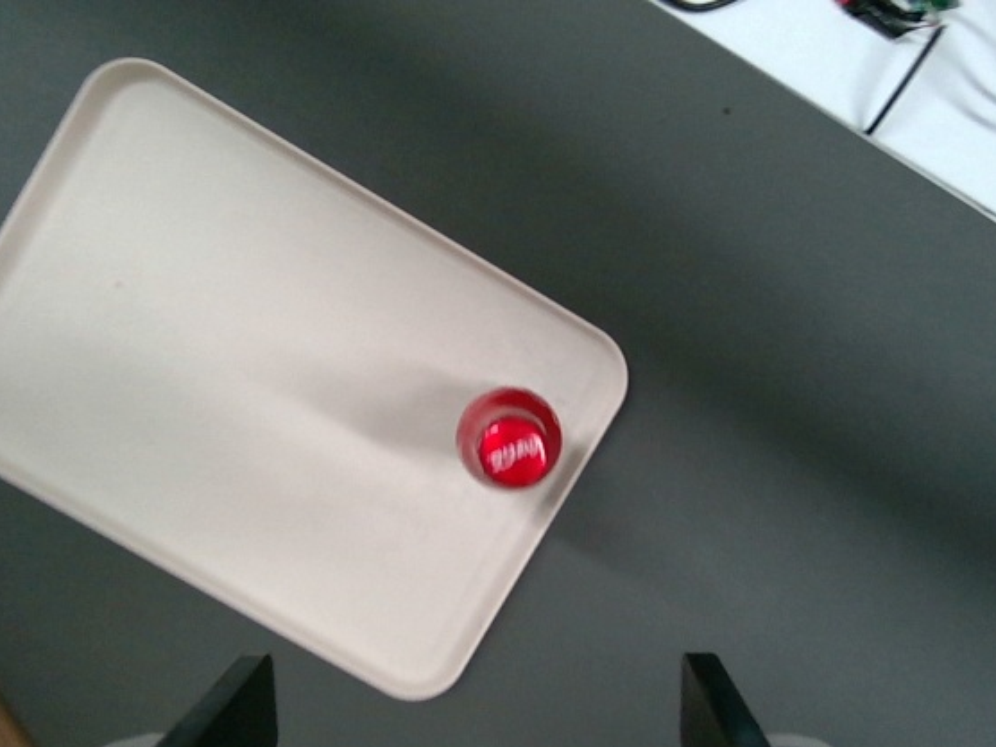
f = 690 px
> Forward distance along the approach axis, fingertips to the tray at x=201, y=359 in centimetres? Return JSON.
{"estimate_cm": 28.6}
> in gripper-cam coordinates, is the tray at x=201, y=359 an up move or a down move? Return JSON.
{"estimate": "up"}
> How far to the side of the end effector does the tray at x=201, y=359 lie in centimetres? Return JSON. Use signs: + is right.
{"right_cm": -18.8}
